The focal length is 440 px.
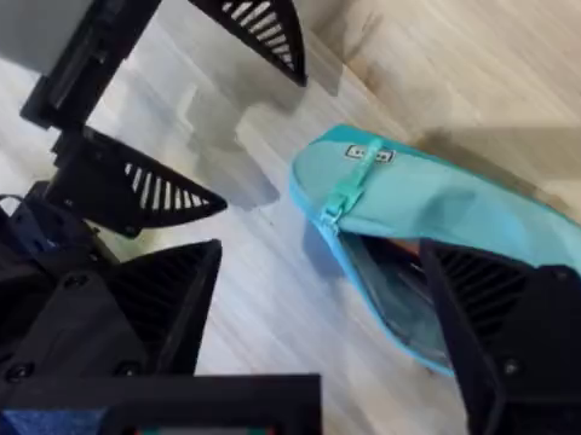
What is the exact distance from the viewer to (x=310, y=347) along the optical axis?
1.300ft

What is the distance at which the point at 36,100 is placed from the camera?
21.0 cm

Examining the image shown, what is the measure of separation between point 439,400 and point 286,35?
1.009 ft

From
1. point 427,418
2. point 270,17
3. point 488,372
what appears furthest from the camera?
point 427,418

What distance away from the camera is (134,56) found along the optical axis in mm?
412

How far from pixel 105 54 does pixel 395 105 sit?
0.690 ft

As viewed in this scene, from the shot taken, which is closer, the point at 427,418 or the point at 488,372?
the point at 488,372

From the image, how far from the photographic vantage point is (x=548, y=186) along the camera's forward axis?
1.029 feet

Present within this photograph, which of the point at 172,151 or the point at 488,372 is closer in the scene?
the point at 488,372

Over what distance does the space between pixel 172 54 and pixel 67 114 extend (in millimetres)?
197

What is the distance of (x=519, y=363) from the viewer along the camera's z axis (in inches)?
4.23

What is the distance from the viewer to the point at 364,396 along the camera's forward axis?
385mm

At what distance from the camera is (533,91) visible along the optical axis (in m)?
0.308

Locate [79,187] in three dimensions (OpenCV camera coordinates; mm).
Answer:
(-112, -16, 242)

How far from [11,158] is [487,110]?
0.465 meters

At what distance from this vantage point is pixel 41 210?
0.461 metres

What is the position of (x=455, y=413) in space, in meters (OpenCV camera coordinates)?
(0.137, 0.163, 0.361)

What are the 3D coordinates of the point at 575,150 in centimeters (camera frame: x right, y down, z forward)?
(20.3, -4.8, 30.5)

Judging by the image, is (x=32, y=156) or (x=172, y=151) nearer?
(x=172, y=151)

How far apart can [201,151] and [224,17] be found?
0.169 m

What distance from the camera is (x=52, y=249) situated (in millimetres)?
457

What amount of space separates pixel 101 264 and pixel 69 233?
4.7 centimetres

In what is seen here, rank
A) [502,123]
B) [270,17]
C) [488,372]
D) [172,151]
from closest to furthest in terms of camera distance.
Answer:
[488,372] < [270,17] < [502,123] < [172,151]
